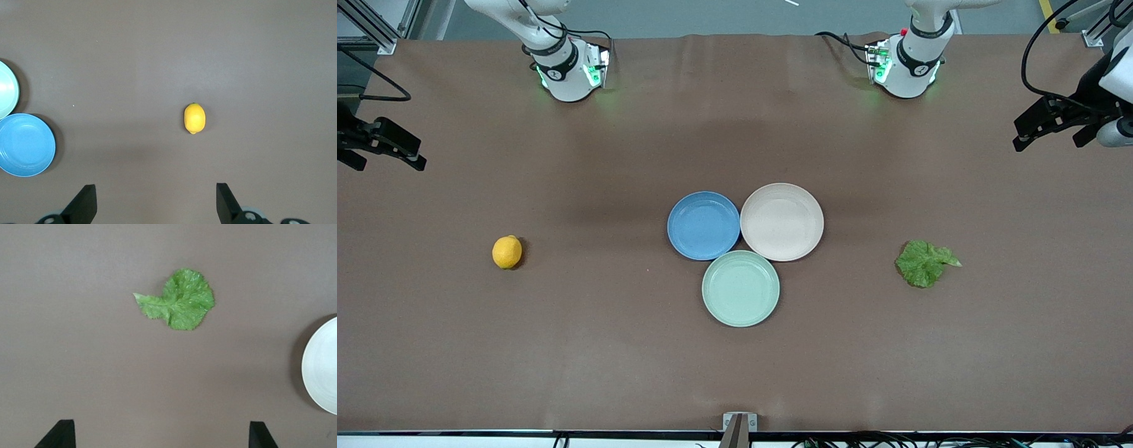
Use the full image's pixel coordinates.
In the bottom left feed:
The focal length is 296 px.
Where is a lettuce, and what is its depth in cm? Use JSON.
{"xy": [178, 301], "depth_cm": 63.2}
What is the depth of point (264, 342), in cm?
64.2
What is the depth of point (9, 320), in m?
0.652
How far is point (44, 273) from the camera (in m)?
0.639
